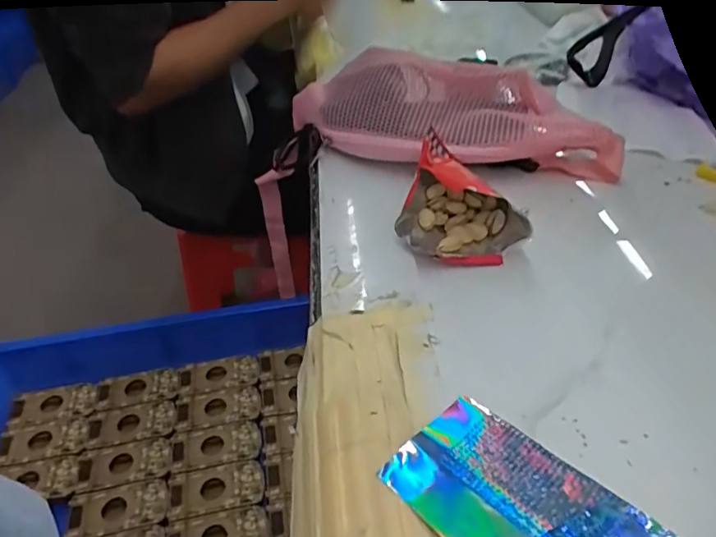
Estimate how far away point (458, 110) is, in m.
0.481
